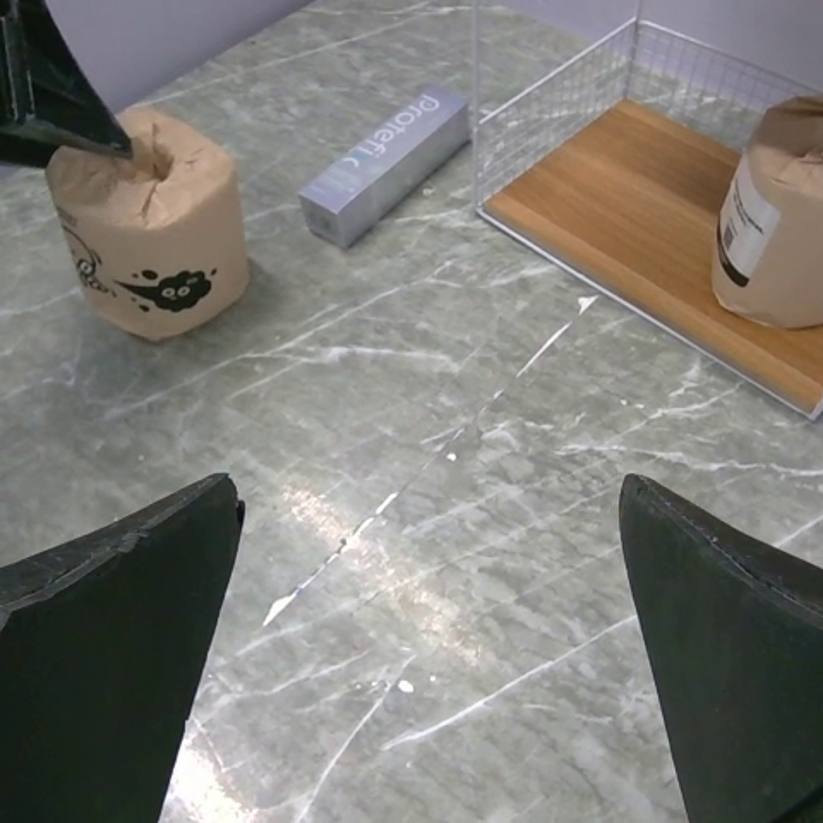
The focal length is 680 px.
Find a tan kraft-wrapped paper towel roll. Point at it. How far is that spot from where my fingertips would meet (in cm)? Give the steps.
Where the fingertips would meet: at (425, 491), depth ≈ 14.9 cm
Tan kraft-wrapped paper towel roll: at (153, 222), depth ≈ 41.2 cm
Ahead = object depth − fingertip depth = 41.2 − 14.9 = 26.3 cm
Right of the fingertips ≈ -17.7 cm
Down from the fingertips ≈ -13.3 cm
Distance = √(ahead² + right² + down²) = √(26.3² + (-17.7)² + (-13.3)²) = 34.4 cm
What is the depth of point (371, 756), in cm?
34.7
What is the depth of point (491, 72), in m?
0.663
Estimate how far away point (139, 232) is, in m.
0.411
